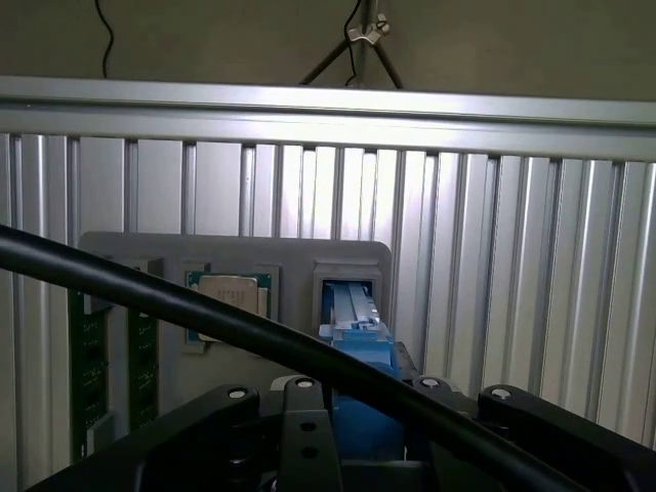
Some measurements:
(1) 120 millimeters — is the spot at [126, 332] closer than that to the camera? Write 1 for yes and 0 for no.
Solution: 0
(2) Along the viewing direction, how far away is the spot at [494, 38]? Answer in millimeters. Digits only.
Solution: 1096
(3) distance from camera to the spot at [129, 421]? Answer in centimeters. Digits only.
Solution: 25.5
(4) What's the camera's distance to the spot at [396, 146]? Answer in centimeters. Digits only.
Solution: 26.3
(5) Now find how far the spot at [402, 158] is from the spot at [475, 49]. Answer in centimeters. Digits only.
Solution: 103.0
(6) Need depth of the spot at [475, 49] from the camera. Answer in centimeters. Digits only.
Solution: 109.7
